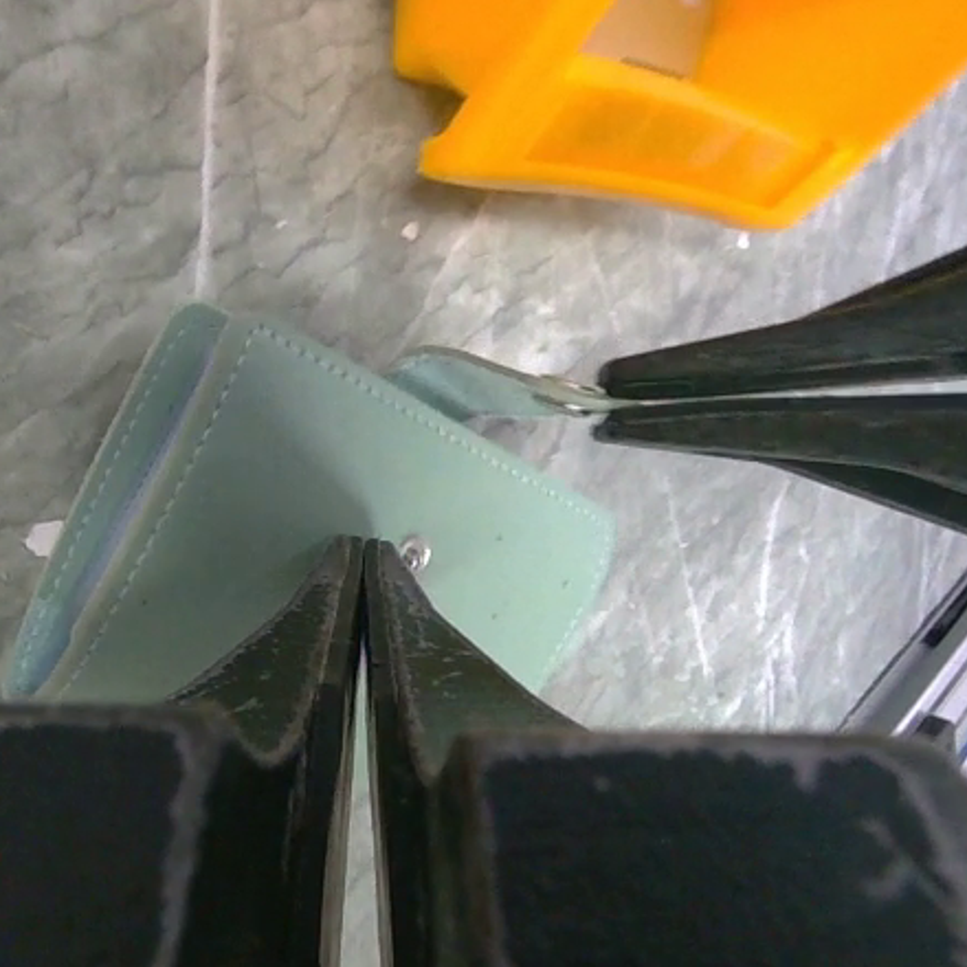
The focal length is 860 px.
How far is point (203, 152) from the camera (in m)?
0.156
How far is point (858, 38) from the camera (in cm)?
19.6
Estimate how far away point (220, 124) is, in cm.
15.8
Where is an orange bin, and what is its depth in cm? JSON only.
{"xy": [842, 20], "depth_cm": 19.8}
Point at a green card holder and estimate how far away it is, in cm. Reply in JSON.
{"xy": [251, 449], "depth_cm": 13.7}
